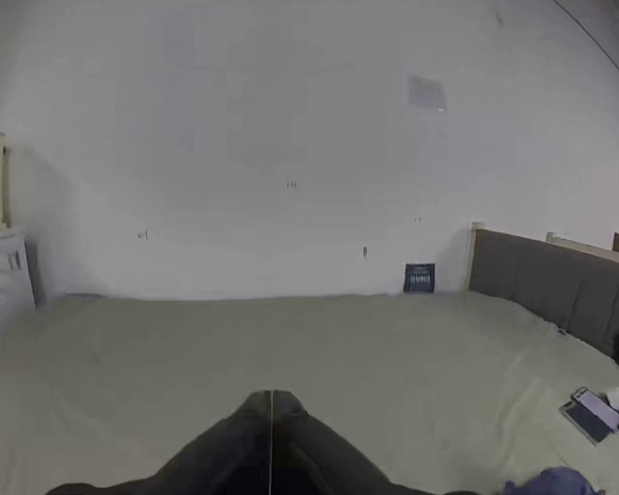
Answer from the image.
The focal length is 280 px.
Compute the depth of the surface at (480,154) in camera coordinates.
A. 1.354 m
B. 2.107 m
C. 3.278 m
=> A.
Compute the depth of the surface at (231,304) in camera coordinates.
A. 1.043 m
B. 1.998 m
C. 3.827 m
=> A.
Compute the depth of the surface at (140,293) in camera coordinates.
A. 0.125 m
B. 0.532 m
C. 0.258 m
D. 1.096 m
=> D.
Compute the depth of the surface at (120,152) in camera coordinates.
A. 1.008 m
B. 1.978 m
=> A.
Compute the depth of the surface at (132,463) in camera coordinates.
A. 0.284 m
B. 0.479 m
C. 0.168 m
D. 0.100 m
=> A.
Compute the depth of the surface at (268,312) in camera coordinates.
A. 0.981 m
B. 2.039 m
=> A.
